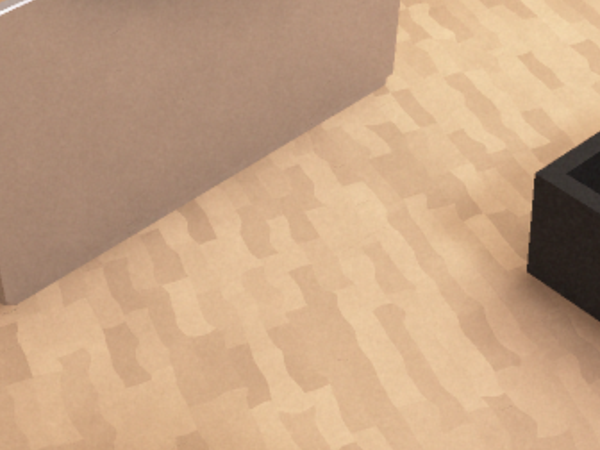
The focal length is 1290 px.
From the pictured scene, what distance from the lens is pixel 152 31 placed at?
27.46 inches

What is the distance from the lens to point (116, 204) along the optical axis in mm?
763

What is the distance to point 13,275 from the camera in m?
0.735

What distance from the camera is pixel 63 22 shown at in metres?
0.648

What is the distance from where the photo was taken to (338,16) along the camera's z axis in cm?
80.9

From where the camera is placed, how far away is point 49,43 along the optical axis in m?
0.650

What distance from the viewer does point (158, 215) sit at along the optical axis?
0.798 meters
